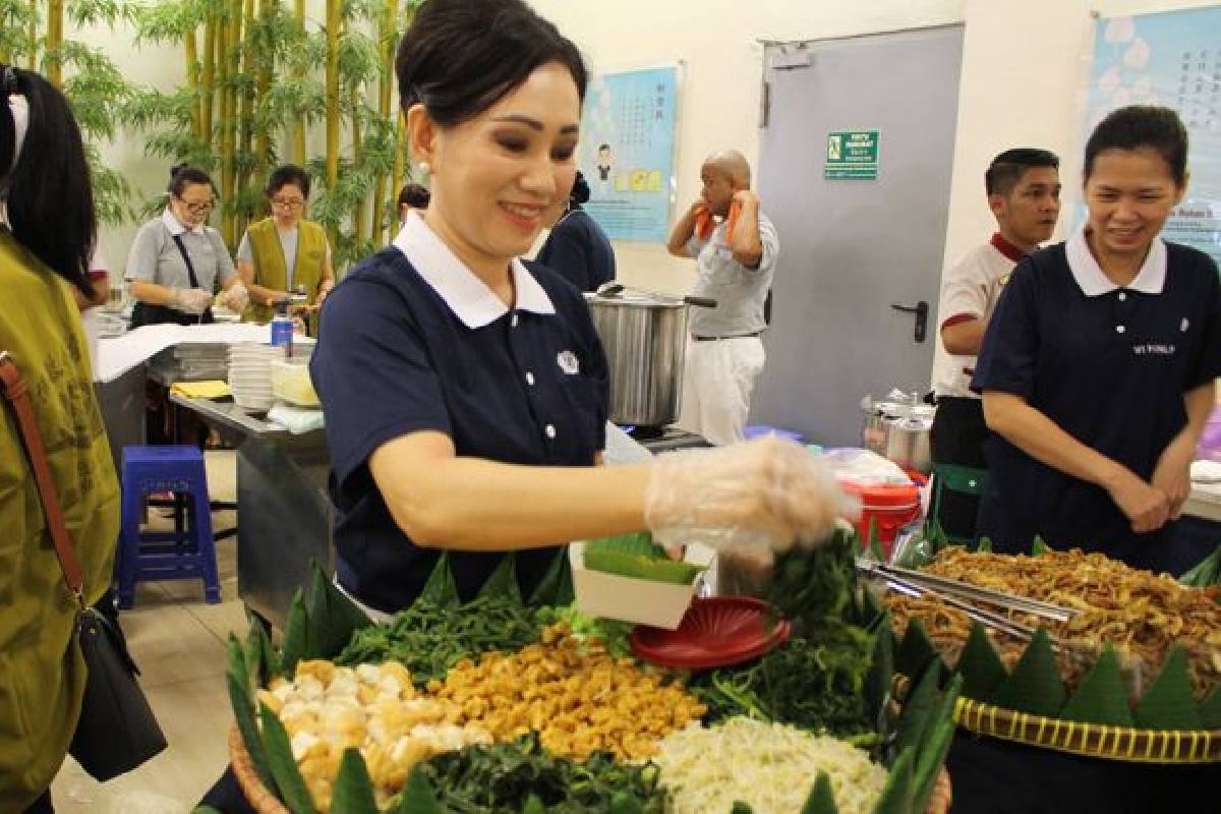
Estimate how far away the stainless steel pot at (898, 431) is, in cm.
344.1
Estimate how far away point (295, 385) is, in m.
3.211
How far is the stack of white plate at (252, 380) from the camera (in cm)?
336.3
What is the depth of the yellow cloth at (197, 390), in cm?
365.6
